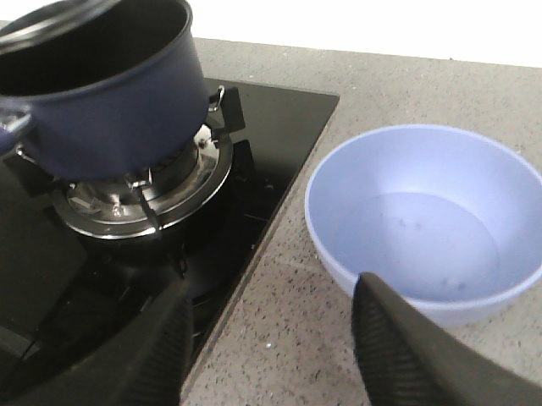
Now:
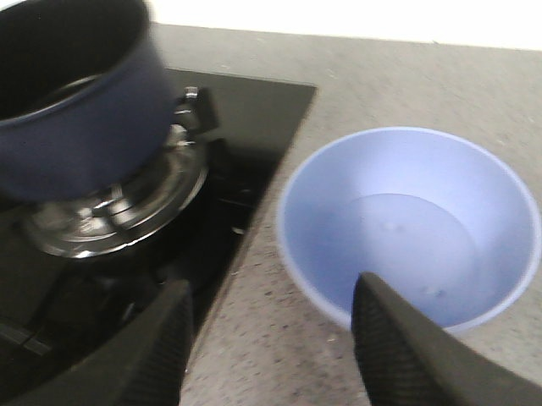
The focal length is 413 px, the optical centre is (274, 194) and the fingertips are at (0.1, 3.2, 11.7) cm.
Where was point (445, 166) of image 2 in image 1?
[465, 164]
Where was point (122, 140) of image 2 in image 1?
[159, 125]
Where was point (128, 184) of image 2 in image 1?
[157, 173]
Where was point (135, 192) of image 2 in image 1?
[163, 183]
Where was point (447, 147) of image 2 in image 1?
[467, 145]
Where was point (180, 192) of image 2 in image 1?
[206, 184]
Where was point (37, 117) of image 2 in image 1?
[82, 94]
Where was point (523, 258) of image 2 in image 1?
out of view
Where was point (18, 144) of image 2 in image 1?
[61, 119]
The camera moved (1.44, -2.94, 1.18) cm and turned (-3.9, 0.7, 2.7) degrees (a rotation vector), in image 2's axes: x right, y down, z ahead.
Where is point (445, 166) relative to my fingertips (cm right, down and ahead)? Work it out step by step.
Same point in image 1: (465, 164)
Lens distortion: small
With the camera's turn undone = (465, 164) rotated by (3.9, -0.7, -2.7) degrees = (458, 127)
Shift in y = 127 - 166 = -39 px
Pixels from centre = 127 - 194 = -67 px
Depth = (focal length · move down - pixels from centre · move ahead) / shift = (413 · (-2.94) - (-67) · 1.18) / (-39) = (-1214.22 - (-79.06)) / (-39) = -1135.16 / (-39) = 29.1 cm
Right of the camera = (x - centre x) · depth / focal length = (445 - 274) · 29.1 / 413 = 12.0 cm
Down from the camera = (y - centre y) · depth / focal length = (166 - 194) · 29.1 / 413 = -2.0 cm
Offset = (right, down, depth) - fingertips = (12.0, -2.0, 29.1) - (0.1, 3.2, 11.7) = (11.9, -5.2, 17.4) cm
Is that point where the fingertips would close? no
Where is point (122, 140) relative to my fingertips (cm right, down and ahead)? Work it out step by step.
Same point in image 1: (159, 125)
Lens distortion: small
With the camera's turn undone = (159, 125) rotated by (3.9, -0.7, -2.7) degrees = (148, 101)
Shift in y = 101 - 140 = -39 px
Pixels from centre = 101 - 194 = -93 px
Depth = (focal length · move down - pixels from centre · move ahead) / shift = (413 · (-2.94) - (-93) · 1.18) / (-39) = (-1214.22 - (-109.74)) / (-39) = -1104.48 / (-39) = 28.3 cm
Right of the camera = (x - centre x) · depth / focal length = (122 - 274) · 28.3 / 413 = -10.4 cm
Down from the camera = (y - centre y) · depth / focal length = (140 - 194) · 28.3 / 413 = -3.7 cm
Offset = (right, down, depth) - fingertips = (-10.4, -3.7, 28.3) - (0.1, 3.2, 11.7) = (-10.5, -6.9, 16.6) cm
Is that point where the fingertips would close? no
